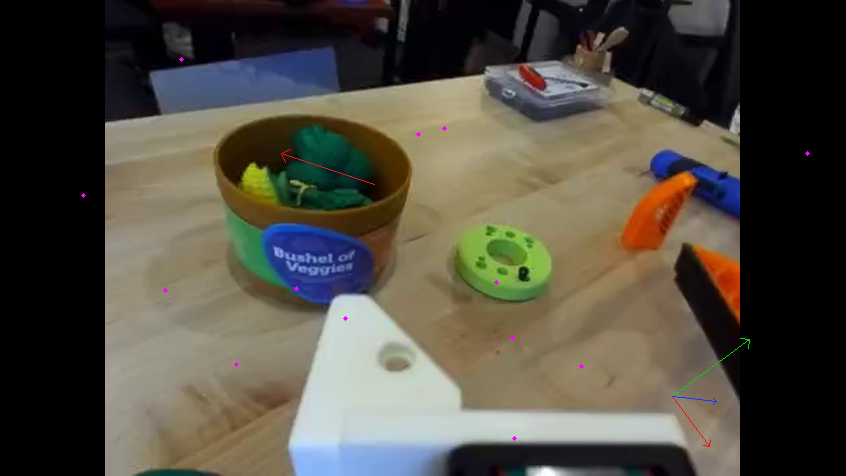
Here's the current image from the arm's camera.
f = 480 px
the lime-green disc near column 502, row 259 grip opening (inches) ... 3.5
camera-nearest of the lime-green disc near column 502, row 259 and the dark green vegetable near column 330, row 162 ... dark green vegetable
